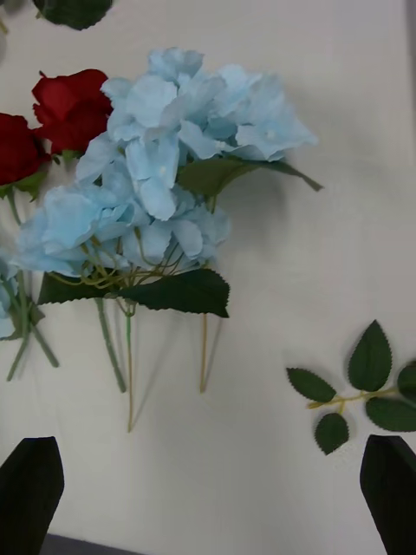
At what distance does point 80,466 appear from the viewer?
42.3cm

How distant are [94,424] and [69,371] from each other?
6.9cm

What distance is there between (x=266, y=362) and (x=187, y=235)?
143 mm

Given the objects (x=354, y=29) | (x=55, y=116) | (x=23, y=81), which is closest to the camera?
(x=354, y=29)

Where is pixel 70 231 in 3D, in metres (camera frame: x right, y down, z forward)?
(-0.094, -0.034, 0.240)

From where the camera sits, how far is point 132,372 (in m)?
0.367

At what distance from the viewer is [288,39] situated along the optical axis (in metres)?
0.258

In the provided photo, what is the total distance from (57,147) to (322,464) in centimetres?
37.0

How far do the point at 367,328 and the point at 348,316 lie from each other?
1.6cm

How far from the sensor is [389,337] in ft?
0.891

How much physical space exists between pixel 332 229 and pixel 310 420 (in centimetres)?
17.2

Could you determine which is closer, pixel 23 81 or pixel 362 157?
pixel 362 157

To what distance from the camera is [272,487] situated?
0.334 meters

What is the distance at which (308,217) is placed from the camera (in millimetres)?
276

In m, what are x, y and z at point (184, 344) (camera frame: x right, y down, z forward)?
(-0.019, 0.065, 0.338)

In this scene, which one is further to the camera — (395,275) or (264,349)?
(264,349)

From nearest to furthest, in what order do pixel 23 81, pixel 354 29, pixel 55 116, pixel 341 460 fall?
pixel 354 29, pixel 55 116, pixel 341 460, pixel 23 81

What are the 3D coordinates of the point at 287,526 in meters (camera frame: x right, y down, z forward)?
(0.083, 0.248, 0.337)

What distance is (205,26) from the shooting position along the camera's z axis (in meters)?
0.276

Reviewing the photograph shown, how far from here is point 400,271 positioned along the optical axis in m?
0.261

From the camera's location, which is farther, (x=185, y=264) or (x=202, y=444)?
(x=202, y=444)

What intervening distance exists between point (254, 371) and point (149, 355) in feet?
0.361

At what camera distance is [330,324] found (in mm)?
286
